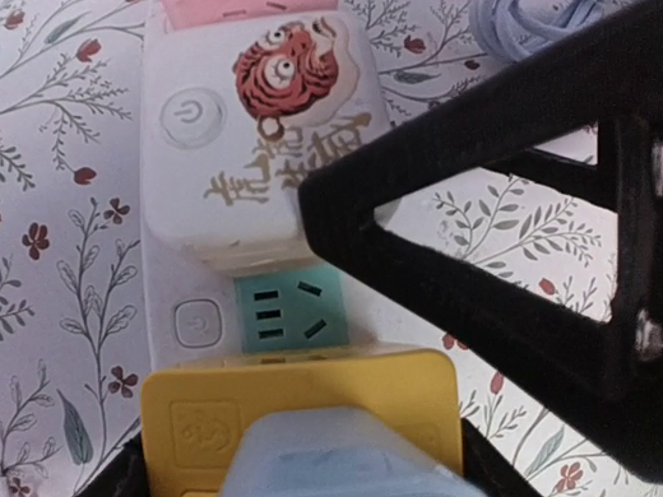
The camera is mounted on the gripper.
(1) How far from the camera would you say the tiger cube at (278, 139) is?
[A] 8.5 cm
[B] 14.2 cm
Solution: [A]
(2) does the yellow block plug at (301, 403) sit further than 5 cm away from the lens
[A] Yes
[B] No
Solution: [A]
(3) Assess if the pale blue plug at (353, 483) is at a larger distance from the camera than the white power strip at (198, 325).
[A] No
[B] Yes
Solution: [A]
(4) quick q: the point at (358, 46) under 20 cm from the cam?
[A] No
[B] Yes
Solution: [B]
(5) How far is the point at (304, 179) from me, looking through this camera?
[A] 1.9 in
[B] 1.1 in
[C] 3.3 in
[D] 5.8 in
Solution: [C]
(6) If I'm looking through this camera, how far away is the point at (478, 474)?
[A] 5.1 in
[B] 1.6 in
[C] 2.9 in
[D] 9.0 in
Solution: [C]
